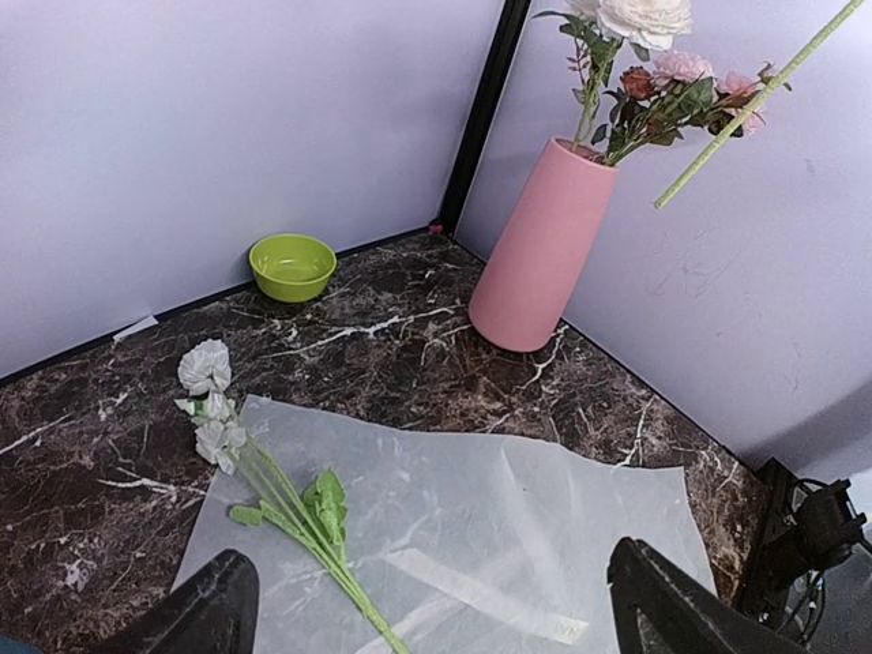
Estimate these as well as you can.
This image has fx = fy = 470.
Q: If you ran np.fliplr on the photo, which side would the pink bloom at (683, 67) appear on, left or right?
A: left
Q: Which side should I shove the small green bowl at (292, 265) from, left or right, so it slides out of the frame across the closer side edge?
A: right
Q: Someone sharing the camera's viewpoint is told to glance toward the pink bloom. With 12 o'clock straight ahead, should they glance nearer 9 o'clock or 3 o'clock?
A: 3 o'clock
